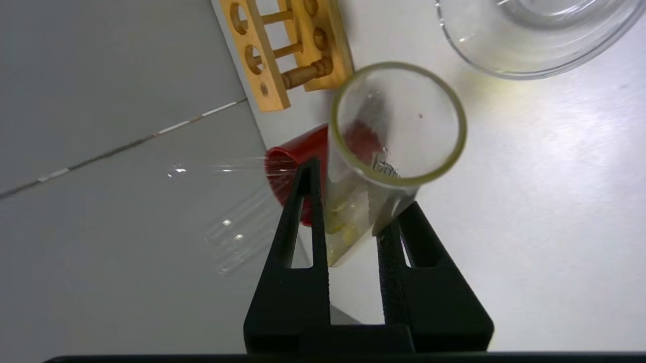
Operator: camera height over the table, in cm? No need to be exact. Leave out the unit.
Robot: 23
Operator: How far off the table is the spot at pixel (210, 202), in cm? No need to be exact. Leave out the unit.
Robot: 11
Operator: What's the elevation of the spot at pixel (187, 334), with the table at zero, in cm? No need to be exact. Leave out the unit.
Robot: 22
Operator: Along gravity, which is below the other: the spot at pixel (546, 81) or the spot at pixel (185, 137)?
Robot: spot at pixel (546, 81)
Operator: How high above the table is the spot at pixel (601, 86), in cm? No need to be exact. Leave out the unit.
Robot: 0
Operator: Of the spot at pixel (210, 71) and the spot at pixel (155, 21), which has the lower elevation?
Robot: spot at pixel (210, 71)
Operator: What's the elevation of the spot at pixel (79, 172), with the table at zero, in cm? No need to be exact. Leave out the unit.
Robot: 23
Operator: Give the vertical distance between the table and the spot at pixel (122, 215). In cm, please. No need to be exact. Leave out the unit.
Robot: 21
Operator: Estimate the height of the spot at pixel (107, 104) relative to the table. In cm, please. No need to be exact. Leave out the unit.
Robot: 17
